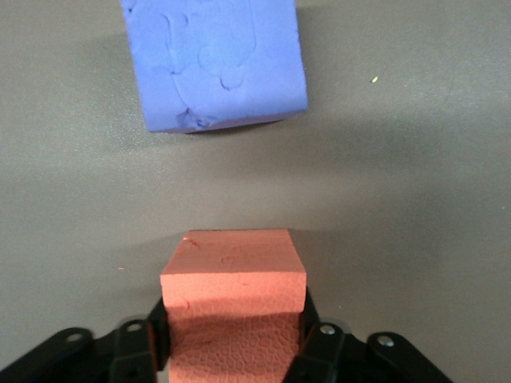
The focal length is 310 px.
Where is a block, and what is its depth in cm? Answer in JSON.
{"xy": [219, 65], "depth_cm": 11.2}
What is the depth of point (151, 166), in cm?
17.5
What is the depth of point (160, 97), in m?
0.113
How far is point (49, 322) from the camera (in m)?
0.191
